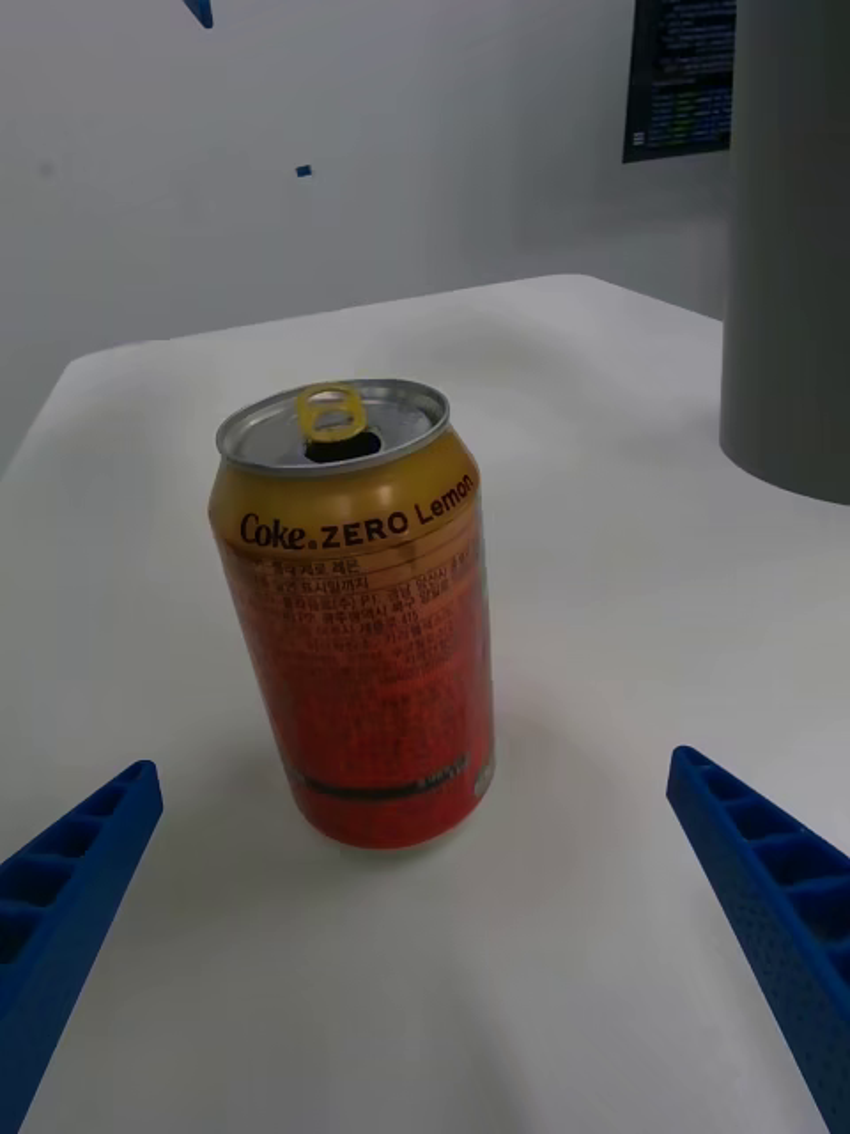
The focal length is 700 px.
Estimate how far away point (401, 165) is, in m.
1.295
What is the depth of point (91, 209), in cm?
120.9
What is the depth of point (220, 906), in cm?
18.9
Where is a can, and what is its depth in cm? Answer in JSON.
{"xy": [353, 557], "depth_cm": 14.5}
